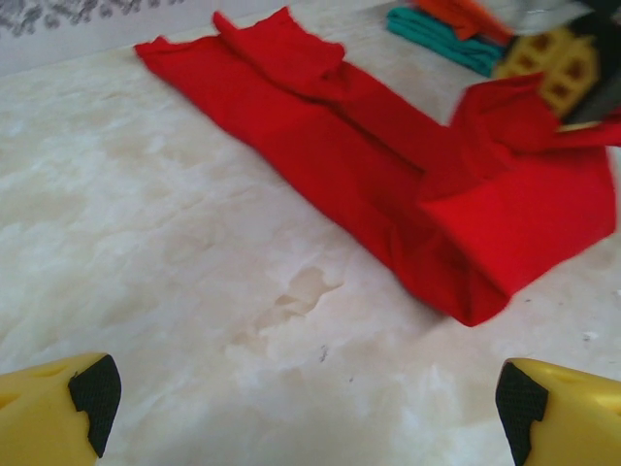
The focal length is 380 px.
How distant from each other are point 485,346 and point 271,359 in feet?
0.414

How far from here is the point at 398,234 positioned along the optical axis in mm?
270

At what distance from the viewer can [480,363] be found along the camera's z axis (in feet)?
0.711

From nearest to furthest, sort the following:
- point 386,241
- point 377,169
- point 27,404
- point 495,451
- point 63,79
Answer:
point 27,404 → point 495,451 → point 386,241 → point 377,169 → point 63,79

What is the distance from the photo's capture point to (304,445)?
0.187 m

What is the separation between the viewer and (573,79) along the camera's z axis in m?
0.168

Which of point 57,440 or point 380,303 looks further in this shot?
point 380,303

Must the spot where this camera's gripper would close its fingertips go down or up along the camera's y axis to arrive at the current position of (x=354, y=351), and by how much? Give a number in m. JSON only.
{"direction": "down", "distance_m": 0.032}

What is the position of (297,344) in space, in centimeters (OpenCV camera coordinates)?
(-0.4, 6.3, 22.2)

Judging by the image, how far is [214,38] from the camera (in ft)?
1.502

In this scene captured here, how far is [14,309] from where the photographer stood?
0.231 meters

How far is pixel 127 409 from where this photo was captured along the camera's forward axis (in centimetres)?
19.5

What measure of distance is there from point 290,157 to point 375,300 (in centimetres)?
14.3

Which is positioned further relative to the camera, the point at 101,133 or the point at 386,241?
the point at 101,133

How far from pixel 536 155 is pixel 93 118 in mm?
377

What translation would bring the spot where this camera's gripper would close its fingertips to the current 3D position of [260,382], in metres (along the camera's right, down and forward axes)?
(-0.024, 0.045, 0.113)

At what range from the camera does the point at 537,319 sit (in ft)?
0.777

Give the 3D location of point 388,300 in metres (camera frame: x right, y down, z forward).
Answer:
(0.054, 0.041, 0.243)

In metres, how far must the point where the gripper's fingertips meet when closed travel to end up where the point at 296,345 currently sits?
0.131

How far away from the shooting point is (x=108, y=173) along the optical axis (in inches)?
12.49

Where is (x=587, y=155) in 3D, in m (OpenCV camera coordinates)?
(0.170, -0.048, 0.226)

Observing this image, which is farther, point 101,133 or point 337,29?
point 337,29

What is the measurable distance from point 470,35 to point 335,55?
16.5 cm

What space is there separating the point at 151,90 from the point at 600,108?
0.393 meters

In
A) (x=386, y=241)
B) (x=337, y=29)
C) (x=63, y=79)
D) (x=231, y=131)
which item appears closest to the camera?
(x=386, y=241)

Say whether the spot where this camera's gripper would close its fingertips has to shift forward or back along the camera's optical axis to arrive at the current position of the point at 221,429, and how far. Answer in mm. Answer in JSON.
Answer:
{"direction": "forward", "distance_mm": 97}

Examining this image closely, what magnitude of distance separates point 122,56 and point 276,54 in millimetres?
193
